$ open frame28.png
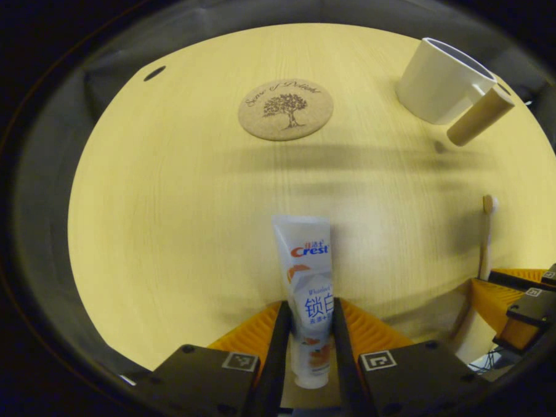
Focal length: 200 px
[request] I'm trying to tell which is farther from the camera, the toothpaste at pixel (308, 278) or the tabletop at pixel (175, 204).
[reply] the tabletop
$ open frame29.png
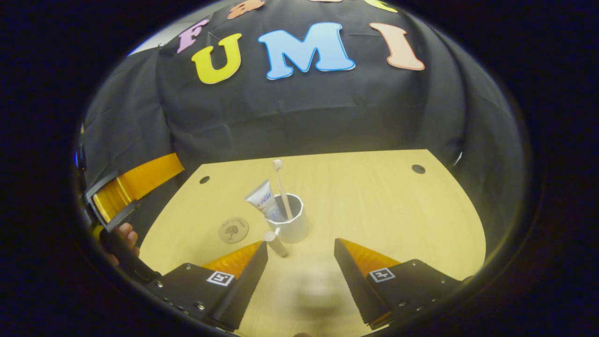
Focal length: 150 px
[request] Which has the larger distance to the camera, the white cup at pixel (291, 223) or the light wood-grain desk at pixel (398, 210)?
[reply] the light wood-grain desk
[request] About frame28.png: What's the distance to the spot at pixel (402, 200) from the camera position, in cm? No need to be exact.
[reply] 15 centimeters
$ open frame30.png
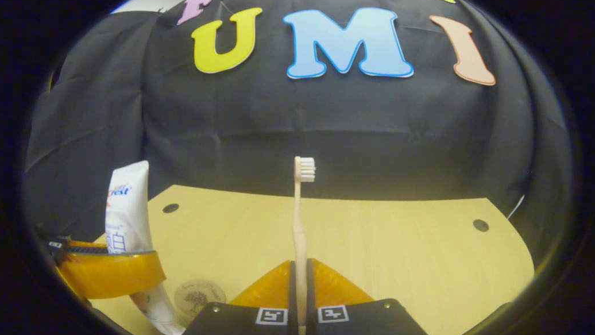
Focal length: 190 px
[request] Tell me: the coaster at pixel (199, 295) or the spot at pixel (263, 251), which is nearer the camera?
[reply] the coaster at pixel (199, 295)
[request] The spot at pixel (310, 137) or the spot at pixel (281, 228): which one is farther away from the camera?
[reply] the spot at pixel (310, 137)
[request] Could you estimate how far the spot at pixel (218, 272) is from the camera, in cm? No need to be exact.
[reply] 24 centimeters
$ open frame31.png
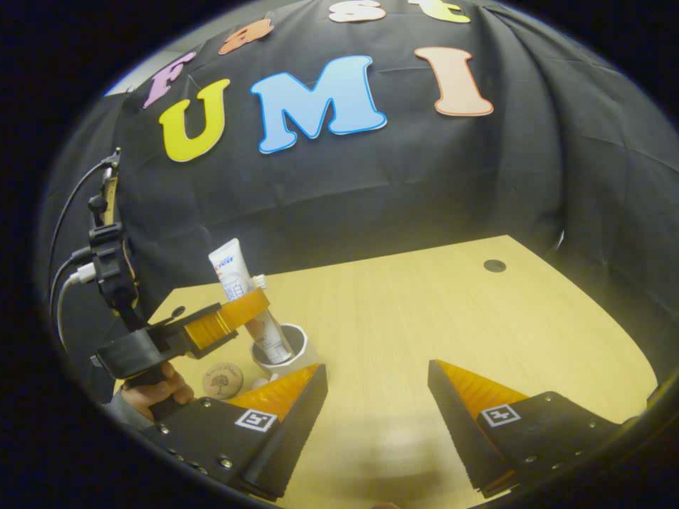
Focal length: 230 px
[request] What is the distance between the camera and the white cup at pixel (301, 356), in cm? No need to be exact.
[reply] 23 centimeters
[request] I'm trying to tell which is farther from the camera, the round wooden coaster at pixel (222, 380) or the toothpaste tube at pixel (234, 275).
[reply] the round wooden coaster
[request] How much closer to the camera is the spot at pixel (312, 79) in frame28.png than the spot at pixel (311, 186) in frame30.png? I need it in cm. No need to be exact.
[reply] 37 centimeters
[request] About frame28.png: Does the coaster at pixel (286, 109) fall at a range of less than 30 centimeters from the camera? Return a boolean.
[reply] true
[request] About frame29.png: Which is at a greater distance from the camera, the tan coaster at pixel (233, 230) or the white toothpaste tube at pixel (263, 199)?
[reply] the tan coaster
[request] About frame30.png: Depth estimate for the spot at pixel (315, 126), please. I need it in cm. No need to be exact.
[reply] 52 centimeters
